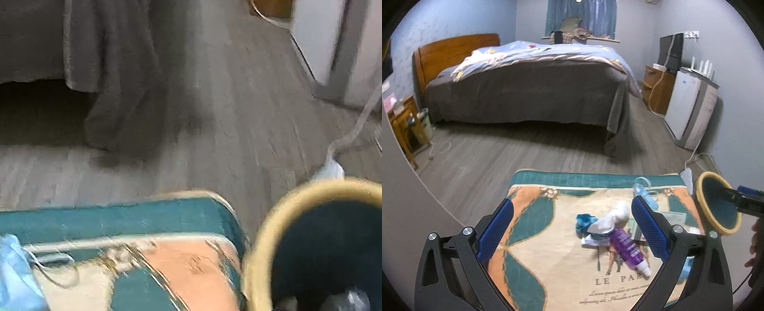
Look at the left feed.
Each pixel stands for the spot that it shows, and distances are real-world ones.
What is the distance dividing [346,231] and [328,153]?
47.1cm

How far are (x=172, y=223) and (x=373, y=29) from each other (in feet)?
2.707

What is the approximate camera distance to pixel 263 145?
31.85 inches

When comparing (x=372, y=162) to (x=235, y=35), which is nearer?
(x=372, y=162)

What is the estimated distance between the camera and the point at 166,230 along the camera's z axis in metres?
0.324

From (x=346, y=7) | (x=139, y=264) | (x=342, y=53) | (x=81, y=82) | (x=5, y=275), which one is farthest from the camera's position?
(x=342, y=53)

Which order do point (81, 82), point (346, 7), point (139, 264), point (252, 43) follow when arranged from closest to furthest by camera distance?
point (139, 264), point (81, 82), point (346, 7), point (252, 43)

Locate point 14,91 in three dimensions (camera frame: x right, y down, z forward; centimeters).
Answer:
(-51.0, -20.7, 93.5)

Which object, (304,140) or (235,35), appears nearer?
(304,140)

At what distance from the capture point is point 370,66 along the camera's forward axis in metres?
0.891

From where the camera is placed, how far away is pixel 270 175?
0.738 meters

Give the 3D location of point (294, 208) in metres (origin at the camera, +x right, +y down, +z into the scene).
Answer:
(0.101, 0.048, 0.328)

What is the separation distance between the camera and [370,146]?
0.851 m

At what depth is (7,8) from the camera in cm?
60.2

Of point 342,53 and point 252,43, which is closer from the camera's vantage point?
point 342,53

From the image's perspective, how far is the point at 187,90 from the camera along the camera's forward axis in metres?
0.957

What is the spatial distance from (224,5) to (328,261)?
4.705ft

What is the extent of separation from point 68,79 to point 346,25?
707 millimetres

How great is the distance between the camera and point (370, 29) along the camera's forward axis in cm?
81.8

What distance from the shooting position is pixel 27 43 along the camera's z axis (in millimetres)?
648

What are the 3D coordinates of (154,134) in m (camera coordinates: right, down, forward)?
(-0.084, -0.049, 0.811)

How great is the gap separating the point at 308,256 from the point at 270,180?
34.3cm

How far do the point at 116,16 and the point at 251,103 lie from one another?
17.34 inches
